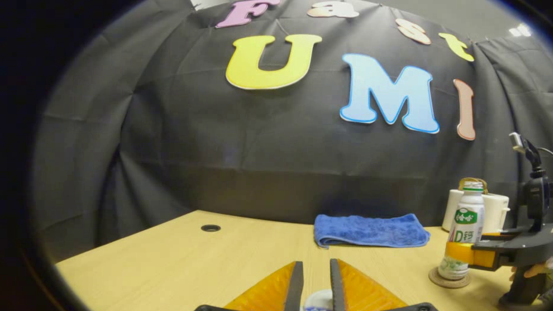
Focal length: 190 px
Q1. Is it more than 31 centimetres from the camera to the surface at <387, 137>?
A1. Yes.

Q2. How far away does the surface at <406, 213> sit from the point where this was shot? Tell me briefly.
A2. Approximately 54.5 centimetres.

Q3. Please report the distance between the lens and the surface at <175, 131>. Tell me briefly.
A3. It's 66.5 centimetres away.

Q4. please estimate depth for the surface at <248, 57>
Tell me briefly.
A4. 68.1 centimetres, roughly.

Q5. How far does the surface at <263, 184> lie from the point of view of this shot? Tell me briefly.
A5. Somewhere near 62.6 centimetres.

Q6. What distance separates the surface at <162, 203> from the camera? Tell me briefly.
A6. Close to 66.4 centimetres.

